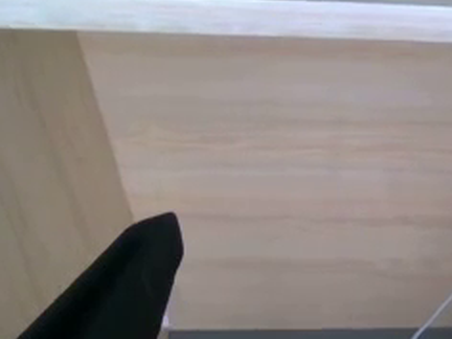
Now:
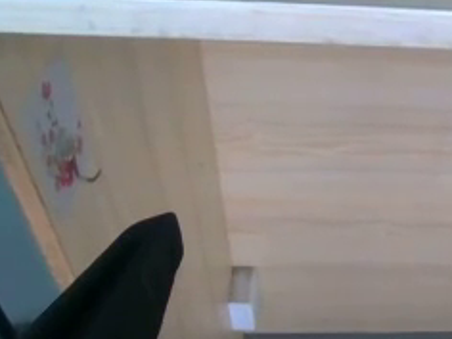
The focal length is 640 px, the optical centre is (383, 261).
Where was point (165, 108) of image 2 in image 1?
[9, 100]
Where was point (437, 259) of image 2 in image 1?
[351, 255]
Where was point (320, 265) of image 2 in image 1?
[234, 261]
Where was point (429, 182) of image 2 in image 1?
[331, 178]
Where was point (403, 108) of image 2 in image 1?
[292, 102]
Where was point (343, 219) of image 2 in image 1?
[250, 214]
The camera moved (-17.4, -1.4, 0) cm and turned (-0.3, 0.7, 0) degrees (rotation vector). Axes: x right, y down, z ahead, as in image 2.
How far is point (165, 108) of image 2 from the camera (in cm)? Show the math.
Match in image 1: (9, 100)
Lens distortion: small
With the camera's turn undone = (9, 100) rotated by (0.3, -0.7, 0) degrees = (-2, 95)
Disparity in x = -2 - 165 = -167 px
Pixels from centre = -2 - 383 = -385 px
Depth = (focal length * move right - pixels from centre * move ahead) / disparity = (640 * (-17.4) - (-385) * 0) / (-167) = (-11136 - 0) / (-167) = -11136 / (-167) = 66.7 cm
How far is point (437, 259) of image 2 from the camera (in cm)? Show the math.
Match in image 1: (351, 255)
Lens distortion: small
With the camera's turn undone = (351, 255) rotated by (0.3, -0.7, 0) degrees = (343, 252)
Disparity in x = 343 - 437 = -94 px
Pixels from centre = 343 - 383 = -40 px
Depth = (focal length * move right - pixels from centre * move ahead) / disparity = (640 * (-17.4) - (-40) * 0) / (-94) = (-11136 - 0) / (-94) = -11136 / (-94) = 118.5 cm
